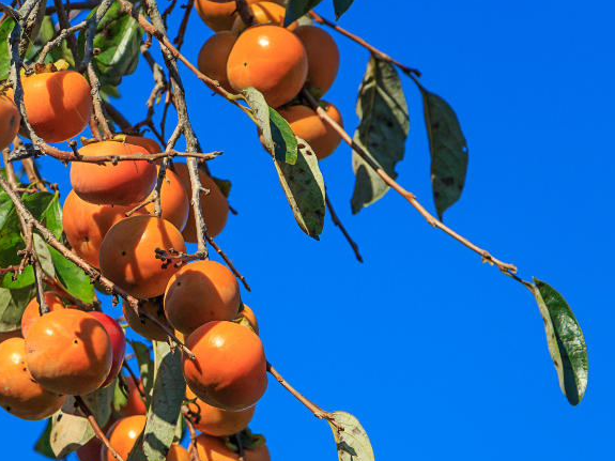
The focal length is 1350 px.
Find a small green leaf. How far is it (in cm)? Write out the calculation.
Position in the image: (379, 131)
Edge pixels: (369, 203), (386, 61)
Size in pixels = √((386 - 369)² + (203 - 61)²) = 143 px
Real size ≈ 11.7 cm
Depth = focal length · real size / size in pixels = 1350 · 11.7 / 143 = 110.5 cm
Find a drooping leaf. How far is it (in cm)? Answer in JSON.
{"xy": [153, 430], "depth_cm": 81.7}
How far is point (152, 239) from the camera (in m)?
0.774
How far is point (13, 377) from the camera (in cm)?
80.5
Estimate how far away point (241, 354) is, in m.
0.757
